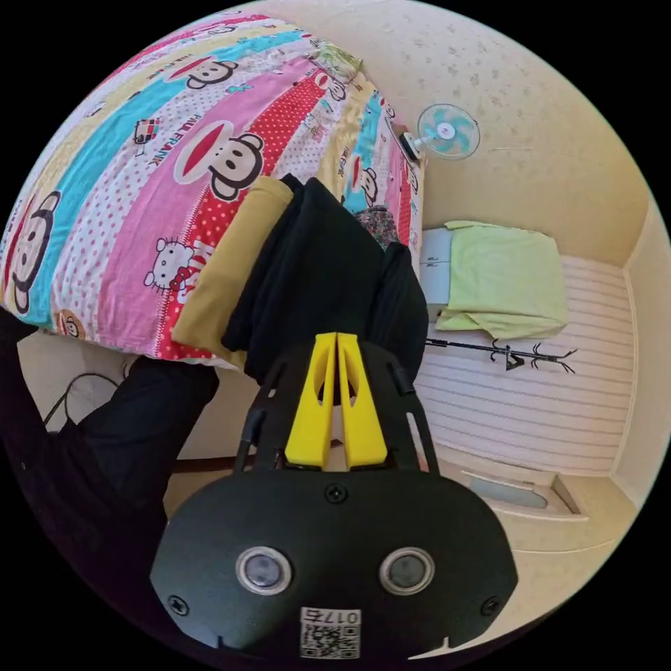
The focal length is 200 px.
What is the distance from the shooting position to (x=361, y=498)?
0.043 m

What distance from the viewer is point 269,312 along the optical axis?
0.880 ft

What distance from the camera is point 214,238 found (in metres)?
0.288

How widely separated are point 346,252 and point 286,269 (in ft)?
0.448

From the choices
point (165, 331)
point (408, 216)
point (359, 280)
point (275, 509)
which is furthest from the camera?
point (408, 216)

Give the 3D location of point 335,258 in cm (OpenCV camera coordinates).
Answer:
(-0.3, -15.0, 32.9)

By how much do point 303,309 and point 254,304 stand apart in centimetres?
7.6

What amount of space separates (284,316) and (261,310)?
37 mm

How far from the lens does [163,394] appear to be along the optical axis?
283mm

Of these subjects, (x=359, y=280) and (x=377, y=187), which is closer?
(x=359, y=280)

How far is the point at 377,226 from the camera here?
0.626m

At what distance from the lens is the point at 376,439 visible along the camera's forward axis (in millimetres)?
64

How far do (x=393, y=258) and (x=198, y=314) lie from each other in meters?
0.434

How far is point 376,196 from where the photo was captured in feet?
2.137

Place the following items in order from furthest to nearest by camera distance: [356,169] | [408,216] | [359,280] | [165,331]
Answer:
[408,216], [356,169], [359,280], [165,331]

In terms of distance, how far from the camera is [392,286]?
424mm

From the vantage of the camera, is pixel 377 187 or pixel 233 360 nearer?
pixel 233 360

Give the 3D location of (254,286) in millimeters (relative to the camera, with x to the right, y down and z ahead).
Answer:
(-124, -86, 272)

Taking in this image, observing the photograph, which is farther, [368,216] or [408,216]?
[408,216]

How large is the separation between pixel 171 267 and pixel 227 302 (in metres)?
0.125

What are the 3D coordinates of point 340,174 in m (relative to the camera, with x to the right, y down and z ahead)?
(0.011, -0.553, 0.501)

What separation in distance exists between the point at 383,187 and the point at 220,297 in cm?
82.9

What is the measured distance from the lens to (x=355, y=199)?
0.567 metres
